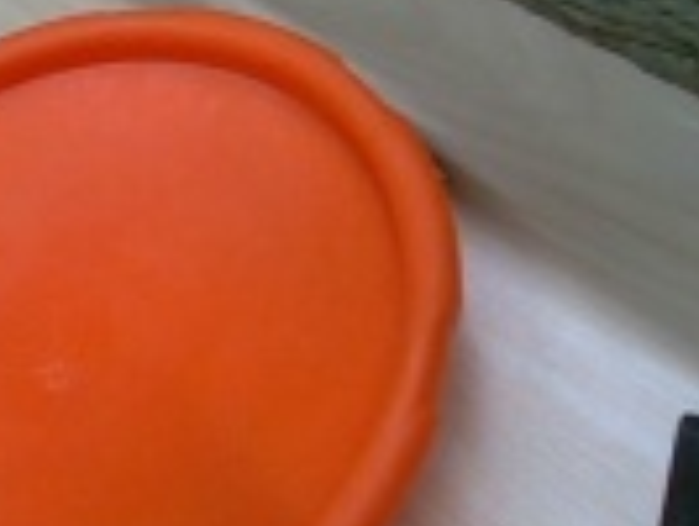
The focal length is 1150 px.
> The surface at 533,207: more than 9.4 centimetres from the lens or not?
Yes
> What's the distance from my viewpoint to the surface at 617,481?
Approximately 18.1 centimetres.
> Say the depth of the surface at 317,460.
18.0 centimetres from the camera.
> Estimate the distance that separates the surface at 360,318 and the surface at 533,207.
~4.1 centimetres
